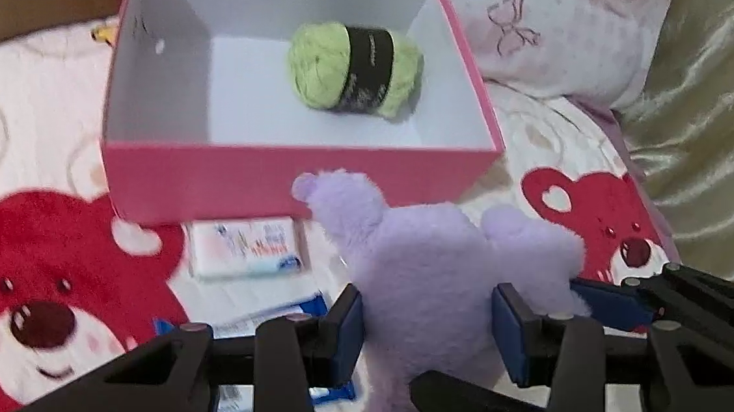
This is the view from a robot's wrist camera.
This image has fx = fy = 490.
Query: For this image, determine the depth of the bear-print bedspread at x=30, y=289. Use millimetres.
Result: 255 millimetres
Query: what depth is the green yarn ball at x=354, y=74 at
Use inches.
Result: 16.0 inches
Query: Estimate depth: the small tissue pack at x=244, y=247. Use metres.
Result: 0.339 metres
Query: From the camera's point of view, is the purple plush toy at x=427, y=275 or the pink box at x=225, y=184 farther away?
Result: the pink box
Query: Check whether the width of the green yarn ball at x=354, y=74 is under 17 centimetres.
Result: yes
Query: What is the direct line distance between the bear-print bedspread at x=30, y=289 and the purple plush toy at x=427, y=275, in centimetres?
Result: 30.7 centimetres
